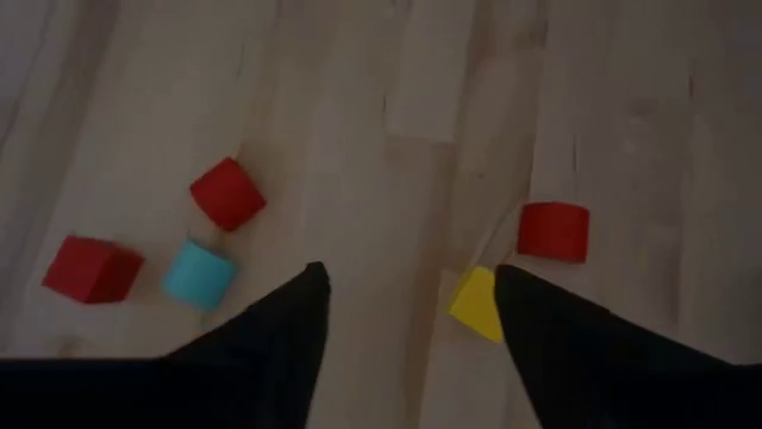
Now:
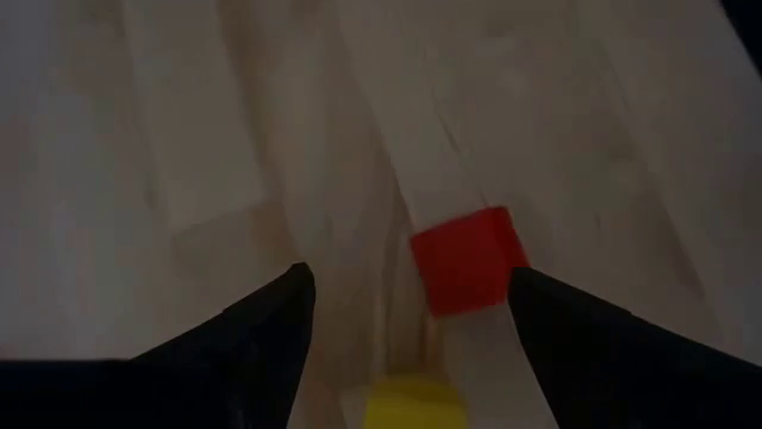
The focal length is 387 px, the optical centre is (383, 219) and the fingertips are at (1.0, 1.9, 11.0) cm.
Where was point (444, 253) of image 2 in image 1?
[540, 219]
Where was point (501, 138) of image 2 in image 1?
[604, 173]
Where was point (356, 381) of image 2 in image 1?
[457, 267]
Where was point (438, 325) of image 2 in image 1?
[517, 258]
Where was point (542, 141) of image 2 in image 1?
[627, 186]
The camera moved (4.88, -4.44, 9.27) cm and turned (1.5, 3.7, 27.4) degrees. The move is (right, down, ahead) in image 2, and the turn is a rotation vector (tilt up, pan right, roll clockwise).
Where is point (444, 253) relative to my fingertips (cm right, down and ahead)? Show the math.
In image 1: (540, 219)
Lens distortion: small
Without the rotation = (540, 219) rotated by (-1.5, -3.7, -27.4) degrees = (498, 164)
Parallax in y = 164 - 253 = -89 px
Pixels from centre = 164 - 219 = -55 px
Depth = (focal length · move down - pixels from centre · move ahead) / parallax = (387 · (-4.44) - (-55) · 9.27) / (-89) = (-1718.28 - (-509.85)) / (-89) = -1208.43 / (-89) = 13.6 cm
Right of the camera = (x - centre x) · depth / focal length = (444 - 383) · 13.6 / 387 = 2.1 cm
Down from the camera = (y - centre y) · depth / focal length = (253 - 219) · 13.6 / 387 = 1.2 cm
From the fingertips = (right, down, depth) - fingertips = (2.1, 1.2, 13.6) - (1.0, 1.9, 11.0) = (1.1, -0.7, 2.6) cm
If I closed now, would that point be between the fingertips? no
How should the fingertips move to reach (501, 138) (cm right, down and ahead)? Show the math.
In image 1: (604, 173)
Lens distortion: small
Without the rotation = (604, 173) rotated by (-1.5, -3.7, -27.4) degrees = (530, 97)
Parallax in y = 97 - 138 = -41 px
Pixels from centre = 97 - 219 = -122 px
Depth = (focal length · move down - pixels from centre · move ahead) / parallax = (387 · (-4.44) - (-122) · 9.27) / (-41) = (-1718.28 - (-1130.94)) / (-41) = -587.34 / (-41) = 14.3 cm
Right of the camera = (x - centre x) · depth / focal length = (501 - 383) · 14.3 / 387 = 4.4 cm
Down from the camera = (y - centre y) · depth / focal length = (138 - 219) · 14.3 / 387 = -3.0 cm
From the fingertips = (right, down, depth) - fingertips = (4.4, -3.0, 14.3) - (1.0, 1.9, 11.0) = (3.4, -4.9, 3.3) cm
If I closed now, would that point be between the fingertips? no
